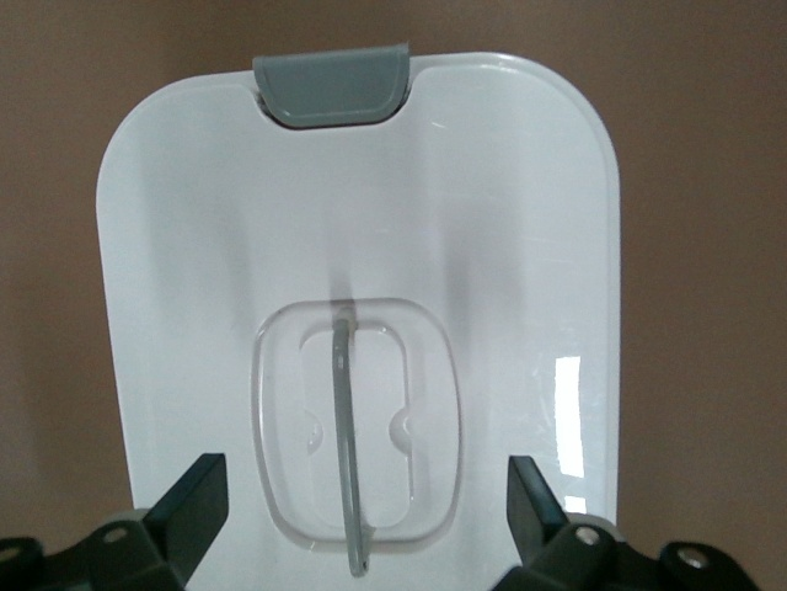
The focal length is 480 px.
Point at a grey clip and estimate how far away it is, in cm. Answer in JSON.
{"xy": [353, 86], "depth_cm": 19.1}
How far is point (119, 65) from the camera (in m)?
0.354
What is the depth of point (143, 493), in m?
0.234
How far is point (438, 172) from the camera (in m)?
0.197
